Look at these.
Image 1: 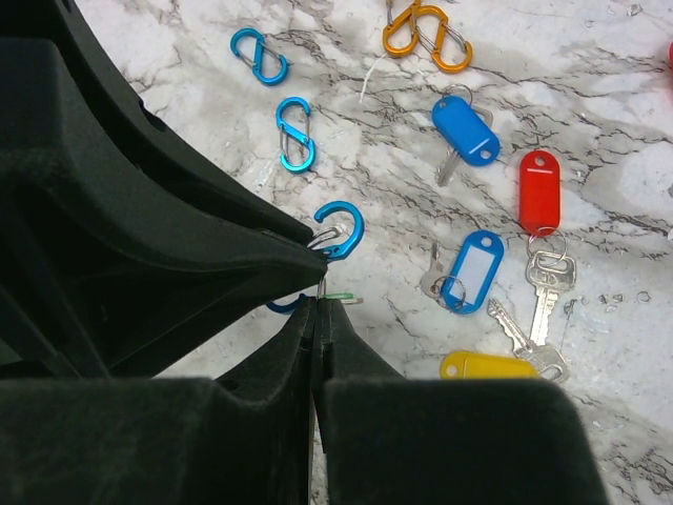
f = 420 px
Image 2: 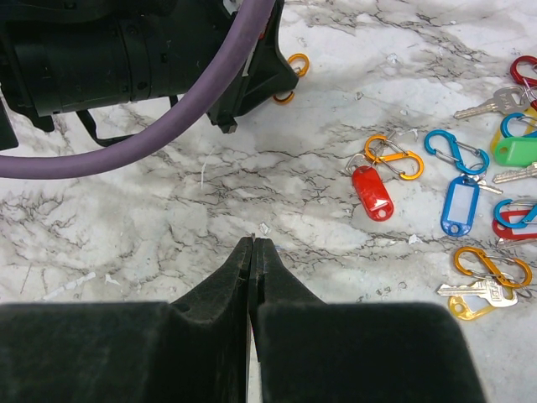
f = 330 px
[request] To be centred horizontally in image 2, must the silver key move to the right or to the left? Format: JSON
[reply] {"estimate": "left"}
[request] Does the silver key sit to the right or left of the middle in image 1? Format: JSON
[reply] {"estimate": "right"}
